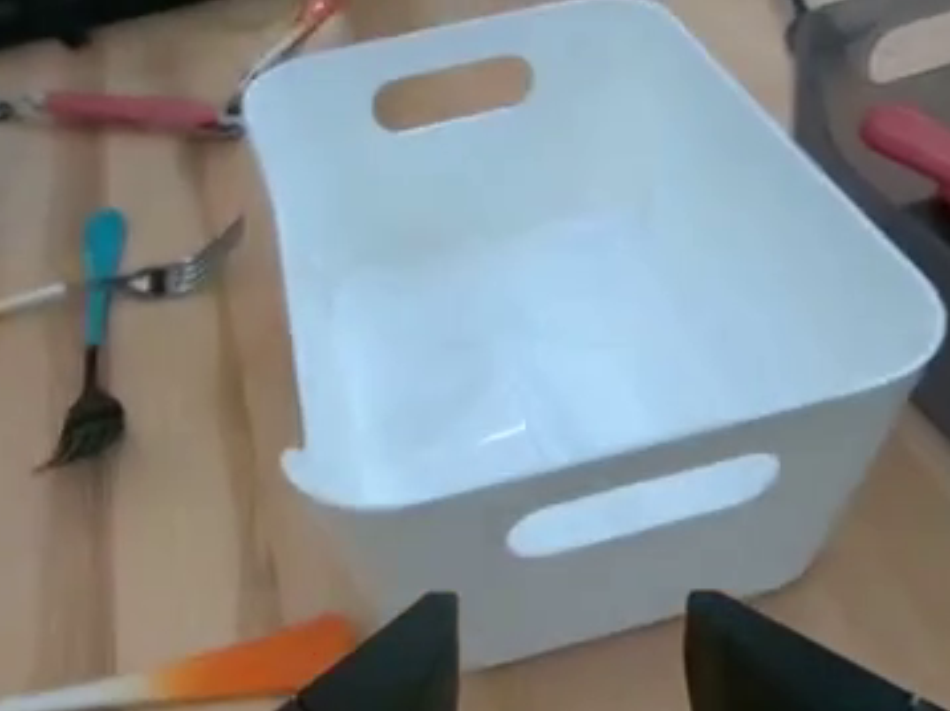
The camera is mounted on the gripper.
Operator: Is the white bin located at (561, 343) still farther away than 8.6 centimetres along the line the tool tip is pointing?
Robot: Yes.
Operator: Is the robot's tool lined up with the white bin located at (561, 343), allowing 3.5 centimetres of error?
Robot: Yes.
